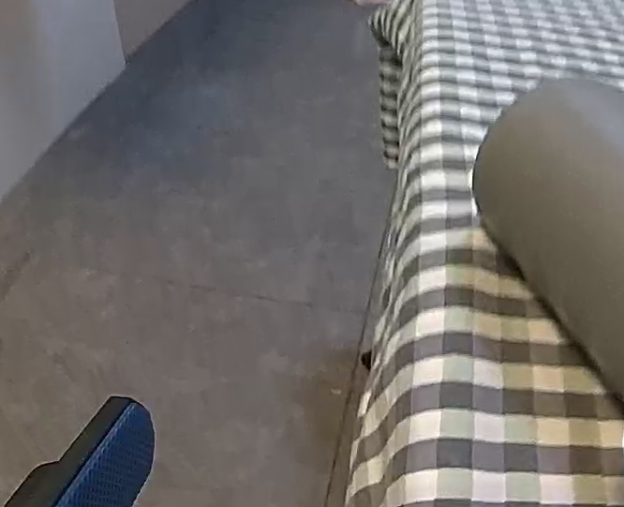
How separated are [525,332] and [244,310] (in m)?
0.695

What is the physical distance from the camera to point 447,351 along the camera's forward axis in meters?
0.180

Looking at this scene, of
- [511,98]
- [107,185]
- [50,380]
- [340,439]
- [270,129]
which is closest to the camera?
[511,98]

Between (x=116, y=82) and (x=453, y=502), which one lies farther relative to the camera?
(x=116, y=82)

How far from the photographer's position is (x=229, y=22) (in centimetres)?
159.5

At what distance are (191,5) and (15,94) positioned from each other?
863 mm

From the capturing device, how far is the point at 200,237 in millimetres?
967

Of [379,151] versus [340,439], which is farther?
[379,151]

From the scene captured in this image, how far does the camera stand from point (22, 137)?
108.9 centimetres

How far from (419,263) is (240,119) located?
1.067m

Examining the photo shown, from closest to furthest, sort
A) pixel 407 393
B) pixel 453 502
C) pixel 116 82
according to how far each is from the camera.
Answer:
pixel 453 502 < pixel 407 393 < pixel 116 82

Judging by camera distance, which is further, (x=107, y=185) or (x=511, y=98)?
(x=107, y=185)

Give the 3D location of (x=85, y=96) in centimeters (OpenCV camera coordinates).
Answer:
(-55.3, -36.8, 128.1)

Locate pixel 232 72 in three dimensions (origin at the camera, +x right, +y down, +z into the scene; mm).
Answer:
(-203, -444, 1375)

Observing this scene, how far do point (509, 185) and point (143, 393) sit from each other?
27.31 inches

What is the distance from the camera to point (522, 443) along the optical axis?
0.514ft

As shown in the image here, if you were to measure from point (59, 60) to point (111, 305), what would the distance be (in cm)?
62.7

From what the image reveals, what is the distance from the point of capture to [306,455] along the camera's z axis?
69.4 cm

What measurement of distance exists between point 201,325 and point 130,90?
30.26 inches

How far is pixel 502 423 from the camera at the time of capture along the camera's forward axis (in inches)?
6.39

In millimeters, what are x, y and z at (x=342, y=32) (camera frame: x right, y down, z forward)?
(73, -608, 1510)

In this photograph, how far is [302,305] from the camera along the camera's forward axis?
0.860 m

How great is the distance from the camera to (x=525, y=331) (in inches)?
7.29
